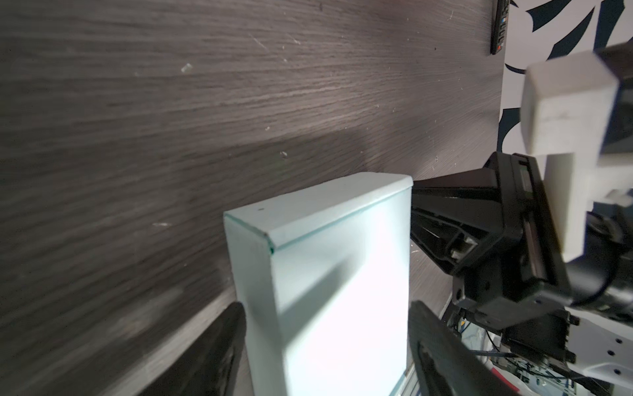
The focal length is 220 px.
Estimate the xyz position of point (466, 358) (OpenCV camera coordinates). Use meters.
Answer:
(0.042, 0.046, 0.064)

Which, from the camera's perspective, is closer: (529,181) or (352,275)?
(352,275)

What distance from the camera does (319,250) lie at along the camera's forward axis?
0.288ft

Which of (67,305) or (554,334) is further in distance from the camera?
(554,334)

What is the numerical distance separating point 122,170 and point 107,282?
0.120ft

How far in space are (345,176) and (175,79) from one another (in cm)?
10.7

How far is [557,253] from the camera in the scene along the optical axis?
11.2 centimetres

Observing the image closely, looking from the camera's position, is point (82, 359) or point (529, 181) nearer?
point (82, 359)

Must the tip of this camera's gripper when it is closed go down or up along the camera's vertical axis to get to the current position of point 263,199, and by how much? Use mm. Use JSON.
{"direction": "up", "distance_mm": 46}

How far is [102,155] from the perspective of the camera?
72mm

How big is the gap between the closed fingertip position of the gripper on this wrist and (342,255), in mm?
25

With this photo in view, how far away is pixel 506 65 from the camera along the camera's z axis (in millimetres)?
523

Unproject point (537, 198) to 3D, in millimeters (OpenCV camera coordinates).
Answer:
(128, 4, 131)

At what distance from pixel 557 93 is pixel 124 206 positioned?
159 mm

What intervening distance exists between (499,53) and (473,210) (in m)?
0.487

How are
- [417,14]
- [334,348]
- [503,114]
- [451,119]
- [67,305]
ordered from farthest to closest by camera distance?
[503,114]
[451,119]
[417,14]
[334,348]
[67,305]

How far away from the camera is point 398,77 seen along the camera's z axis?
18.8 centimetres

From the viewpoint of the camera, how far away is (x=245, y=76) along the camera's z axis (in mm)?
100

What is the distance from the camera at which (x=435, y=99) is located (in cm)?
24.7

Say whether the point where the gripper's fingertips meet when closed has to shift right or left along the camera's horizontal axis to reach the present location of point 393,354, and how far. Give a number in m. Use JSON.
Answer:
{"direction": "right", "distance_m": 0.044}

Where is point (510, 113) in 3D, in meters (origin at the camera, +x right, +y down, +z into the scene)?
(0.465, -0.178, 0.546)

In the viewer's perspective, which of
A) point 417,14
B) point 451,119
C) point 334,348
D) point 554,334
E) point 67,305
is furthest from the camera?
point 554,334

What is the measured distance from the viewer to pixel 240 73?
9.8 centimetres

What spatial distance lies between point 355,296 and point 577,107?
0.110 metres

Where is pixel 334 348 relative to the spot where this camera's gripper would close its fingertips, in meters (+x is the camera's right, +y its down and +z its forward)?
(0.006, 0.017, 0.006)

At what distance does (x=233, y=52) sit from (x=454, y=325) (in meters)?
0.508

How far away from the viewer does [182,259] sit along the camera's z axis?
0.299ft
